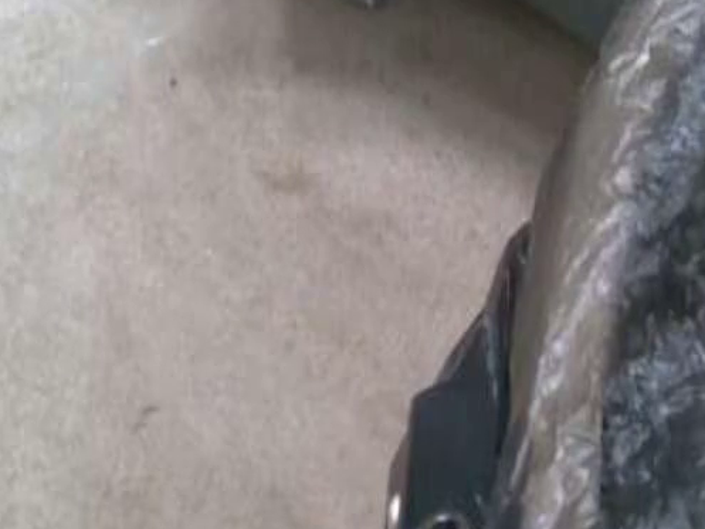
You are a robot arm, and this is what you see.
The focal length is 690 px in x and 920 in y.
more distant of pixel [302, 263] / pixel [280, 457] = pixel [302, 263]
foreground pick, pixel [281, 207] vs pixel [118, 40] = pixel [281, 207]
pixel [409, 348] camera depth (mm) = 514
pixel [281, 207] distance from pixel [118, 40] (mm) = 238
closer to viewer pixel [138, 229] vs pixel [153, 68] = pixel [138, 229]
